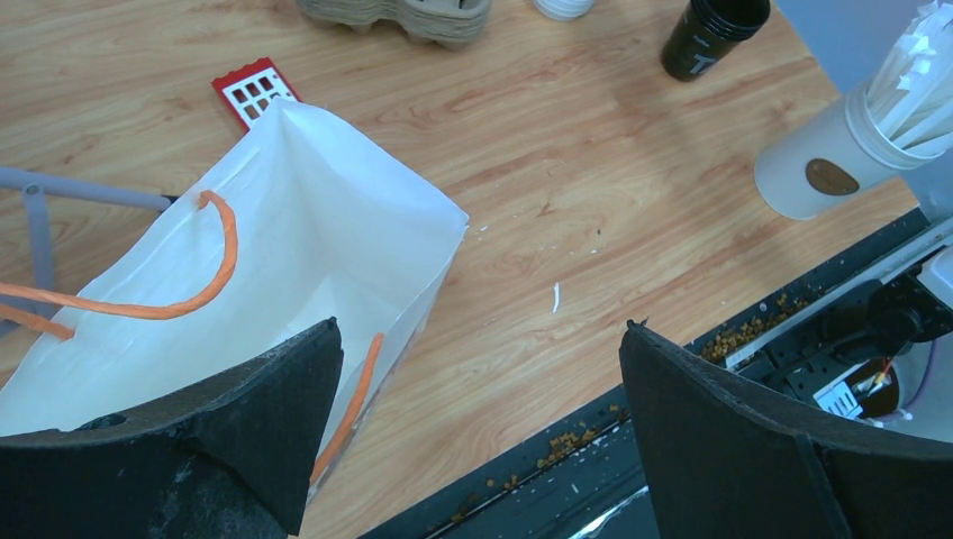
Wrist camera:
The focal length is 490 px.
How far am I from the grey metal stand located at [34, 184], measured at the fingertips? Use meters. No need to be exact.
around 0.34m
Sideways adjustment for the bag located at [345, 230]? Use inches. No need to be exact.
4in left
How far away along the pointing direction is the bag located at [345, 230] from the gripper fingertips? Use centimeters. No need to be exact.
around 16cm
